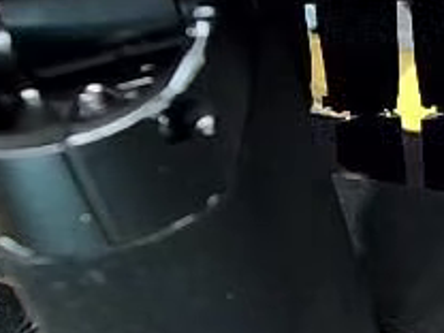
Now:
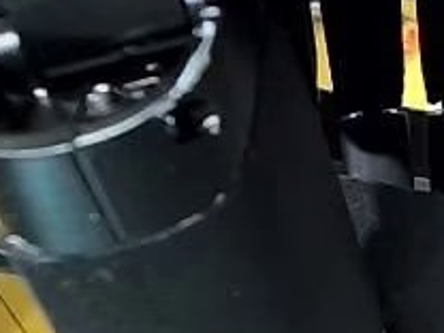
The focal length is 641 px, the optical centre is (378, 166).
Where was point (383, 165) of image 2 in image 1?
hidden
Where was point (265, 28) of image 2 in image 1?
on the gripper
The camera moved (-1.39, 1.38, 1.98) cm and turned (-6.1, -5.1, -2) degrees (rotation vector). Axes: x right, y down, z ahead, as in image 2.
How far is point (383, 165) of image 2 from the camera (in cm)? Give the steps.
Same point in image 1: hidden, so can't triangulate
Depth by eye ≈ 12.3 cm
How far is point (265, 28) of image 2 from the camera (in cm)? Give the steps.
Same point in image 1: it moves with the camera, so can't triangulate
Depth by eye ≈ 6.5 cm
